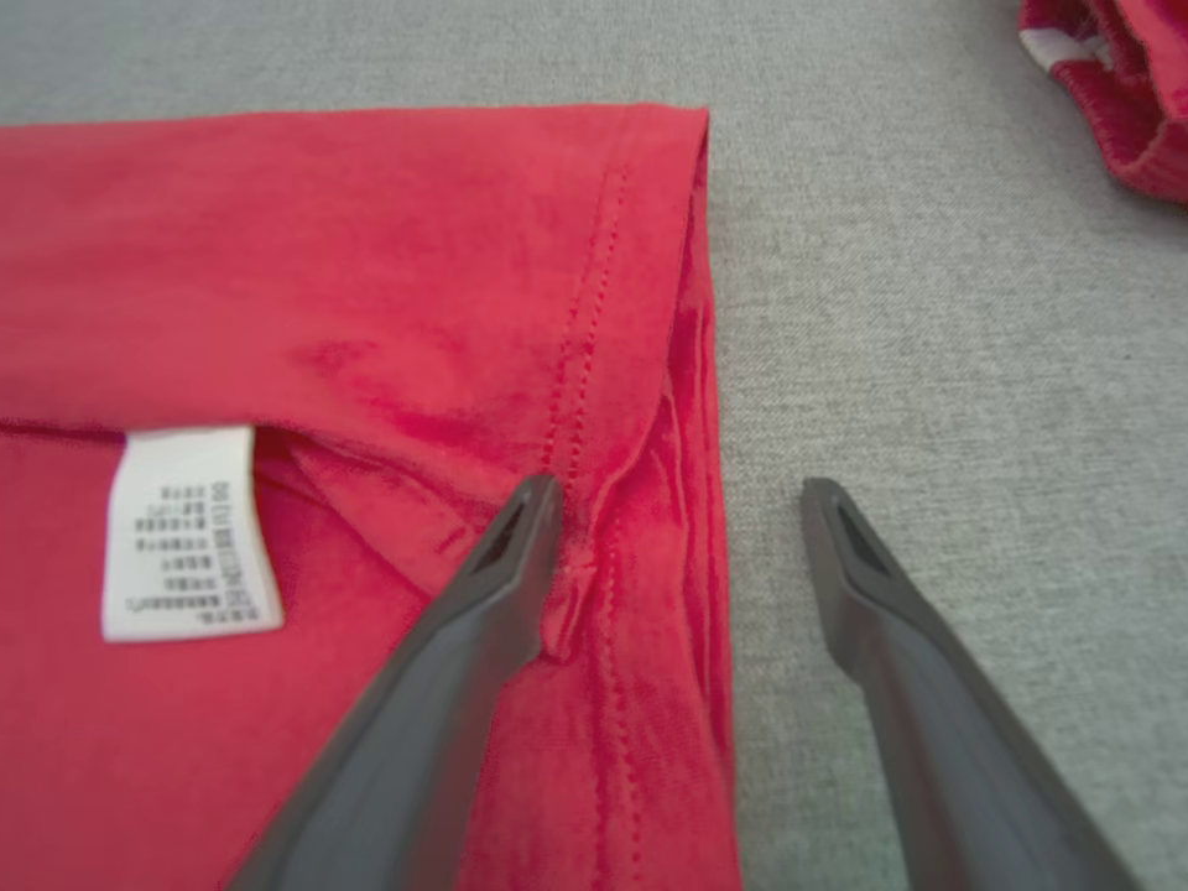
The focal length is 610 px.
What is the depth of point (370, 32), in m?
0.182
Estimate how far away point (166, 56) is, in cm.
17.7
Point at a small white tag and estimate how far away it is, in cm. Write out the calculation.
Location: (188, 573)
Edge pixels: (177, 429), (193, 636)
Apparent span = √((193 − 177)² + (636 − 429)²) = 208 px
Physical span ≈ 3.2 cm
Distance = focal length × physical span ÷ apparent span = 610 × 3.2 ÷ 208 = 9.4 cm
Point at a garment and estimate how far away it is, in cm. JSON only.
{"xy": [402, 286], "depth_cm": 11.5}
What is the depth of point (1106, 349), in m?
0.122
